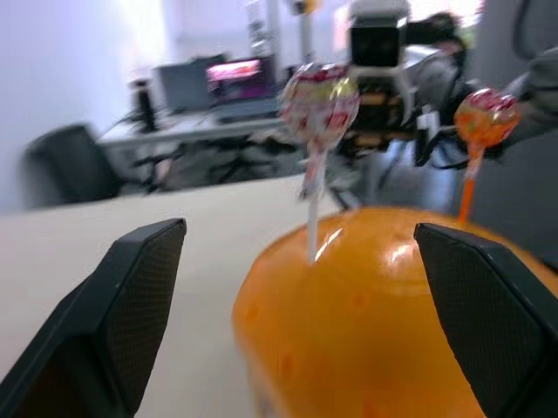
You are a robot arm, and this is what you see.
Q: How far does the camera sit from the surface at x=464, y=346? Answer in a sentence.
A: The surface at x=464, y=346 sits about 7.7 cm away.
Q: Which is farther out, the surface at x=359, y=44 or the surface at x=173, y=276? Answer in a sentence.
A: It would be the surface at x=359, y=44.
Q: What is the distance between the camera and the surface at x=102, y=297? Answer in a sentence.
A: The camera is 6.1 cm from the surface at x=102, y=297.
Q: What is the depth value of the surface at x=516, y=321? Answer in a sentence.
A: That's 6.2 cm.
Q: How much distance separates the camera from the surface at x=506, y=104? Tell me briefly.
A: Close to 21.6 cm.
Q: What's the depth to the surface at x=135, y=256? Answer in a sentence.
A: The depth is 7.0 cm.
